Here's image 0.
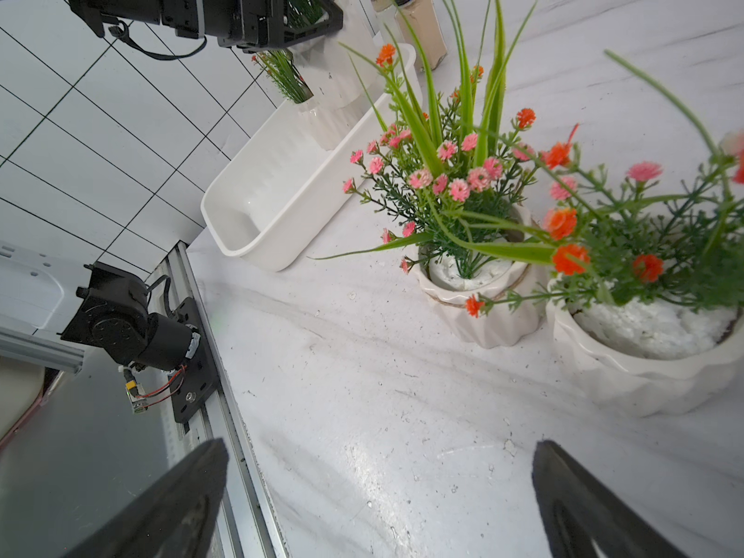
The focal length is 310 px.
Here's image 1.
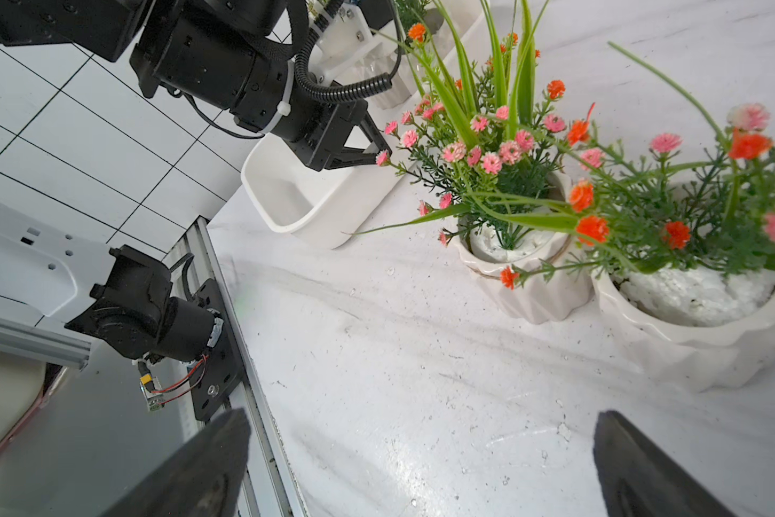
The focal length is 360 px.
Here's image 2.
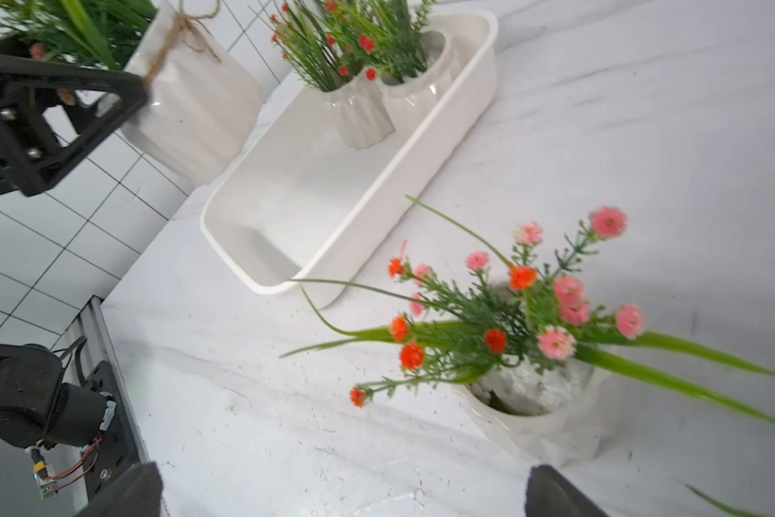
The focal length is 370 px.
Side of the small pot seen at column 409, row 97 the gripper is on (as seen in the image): left
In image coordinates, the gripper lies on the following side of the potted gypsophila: left.
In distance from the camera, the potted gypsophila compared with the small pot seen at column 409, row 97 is closer.
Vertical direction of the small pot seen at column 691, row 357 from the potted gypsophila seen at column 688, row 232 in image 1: down
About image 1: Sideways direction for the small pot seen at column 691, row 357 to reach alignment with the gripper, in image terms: left.
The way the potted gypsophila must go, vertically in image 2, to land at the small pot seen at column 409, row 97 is up.
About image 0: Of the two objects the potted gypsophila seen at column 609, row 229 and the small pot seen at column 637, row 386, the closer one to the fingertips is the potted gypsophila.
